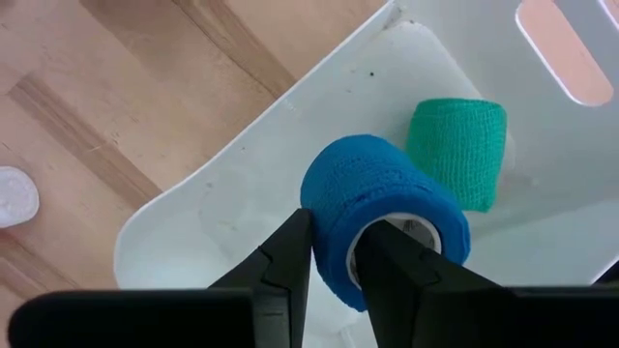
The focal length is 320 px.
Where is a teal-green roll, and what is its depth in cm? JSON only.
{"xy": [457, 150], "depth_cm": 14.8}
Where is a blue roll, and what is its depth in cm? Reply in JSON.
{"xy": [363, 184], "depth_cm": 8.9}
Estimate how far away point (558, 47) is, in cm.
19.9
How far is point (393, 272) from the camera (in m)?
0.069
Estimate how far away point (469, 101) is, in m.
0.148
